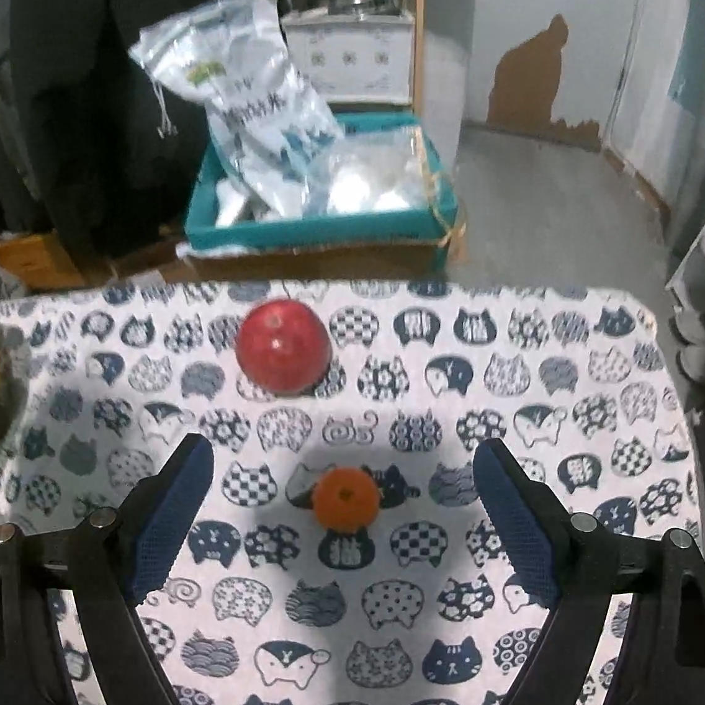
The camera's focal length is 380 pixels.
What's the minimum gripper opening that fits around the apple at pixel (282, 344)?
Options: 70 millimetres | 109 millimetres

70 millimetres

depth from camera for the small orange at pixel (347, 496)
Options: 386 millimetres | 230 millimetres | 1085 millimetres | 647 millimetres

230 millimetres

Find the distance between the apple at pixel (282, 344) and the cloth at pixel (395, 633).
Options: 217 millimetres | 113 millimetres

217 millimetres

